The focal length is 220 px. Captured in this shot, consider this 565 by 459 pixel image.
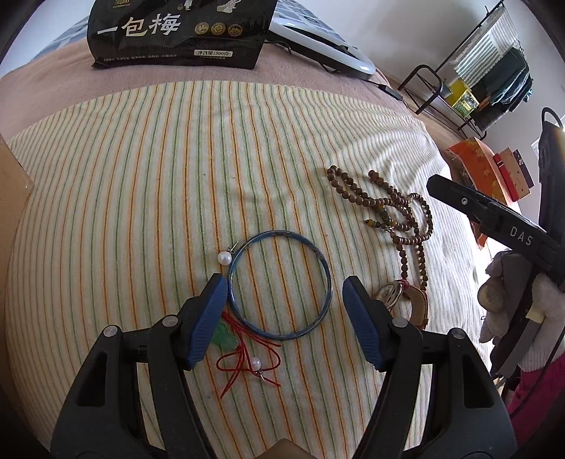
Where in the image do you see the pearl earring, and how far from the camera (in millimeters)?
(223,258), 125 millimeters

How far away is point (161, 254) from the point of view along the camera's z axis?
11.3 centimetres

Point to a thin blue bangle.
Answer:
[279,285]

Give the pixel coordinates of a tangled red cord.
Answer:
[247, 350]

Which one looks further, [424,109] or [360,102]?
[424,109]

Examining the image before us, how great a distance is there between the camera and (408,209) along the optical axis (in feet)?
0.669

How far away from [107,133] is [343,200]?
0.211 meters

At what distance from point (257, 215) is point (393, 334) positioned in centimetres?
10.9

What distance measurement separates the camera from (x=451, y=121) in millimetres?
1861

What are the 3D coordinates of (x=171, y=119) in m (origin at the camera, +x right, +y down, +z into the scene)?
(-0.094, -0.087, 0.150)

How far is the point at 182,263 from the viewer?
116mm

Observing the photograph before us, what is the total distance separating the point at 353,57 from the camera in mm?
337

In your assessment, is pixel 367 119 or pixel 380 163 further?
pixel 367 119

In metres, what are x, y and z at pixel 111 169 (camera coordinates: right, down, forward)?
(-0.124, -0.038, 0.117)

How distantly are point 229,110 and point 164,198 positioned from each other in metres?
0.103

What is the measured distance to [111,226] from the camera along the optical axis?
10.6 centimetres

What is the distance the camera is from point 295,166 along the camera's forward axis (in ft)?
0.568

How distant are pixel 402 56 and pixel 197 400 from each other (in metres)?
2.251

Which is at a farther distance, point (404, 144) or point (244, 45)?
point (404, 144)

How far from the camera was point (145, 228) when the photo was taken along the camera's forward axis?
11.5cm
